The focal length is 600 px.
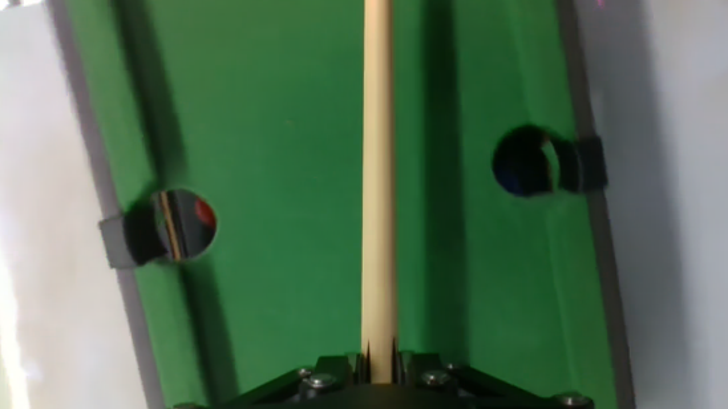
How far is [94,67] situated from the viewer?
10.73 inches

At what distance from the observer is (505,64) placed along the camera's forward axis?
0.279 m

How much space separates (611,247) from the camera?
0.278 meters

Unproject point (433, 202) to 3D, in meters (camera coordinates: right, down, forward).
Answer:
(0.034, -0.001, 0.291)

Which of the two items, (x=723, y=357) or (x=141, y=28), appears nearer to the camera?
(x=141, y=28)

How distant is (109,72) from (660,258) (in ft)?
1.025

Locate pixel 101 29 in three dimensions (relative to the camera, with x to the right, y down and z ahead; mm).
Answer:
(-116, -77, 271)

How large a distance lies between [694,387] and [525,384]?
0.447 feet

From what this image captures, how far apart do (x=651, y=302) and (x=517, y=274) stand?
0.116 m

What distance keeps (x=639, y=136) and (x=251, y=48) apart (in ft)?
0.730

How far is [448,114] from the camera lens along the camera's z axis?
0.936 ft

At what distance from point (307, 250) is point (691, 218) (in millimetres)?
226

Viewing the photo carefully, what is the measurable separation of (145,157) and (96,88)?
0.037 metres

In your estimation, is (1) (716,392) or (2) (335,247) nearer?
(2) (335,247)

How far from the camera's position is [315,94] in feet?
0.941

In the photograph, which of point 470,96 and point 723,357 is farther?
point 723,357

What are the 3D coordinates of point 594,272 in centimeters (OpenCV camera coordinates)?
(10.8, 3.2, 27.8)

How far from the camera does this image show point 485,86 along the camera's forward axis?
11.09 inches

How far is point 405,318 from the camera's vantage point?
0.979ft

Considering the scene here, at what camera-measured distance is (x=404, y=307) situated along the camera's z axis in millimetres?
298

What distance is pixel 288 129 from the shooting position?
0.949 feet
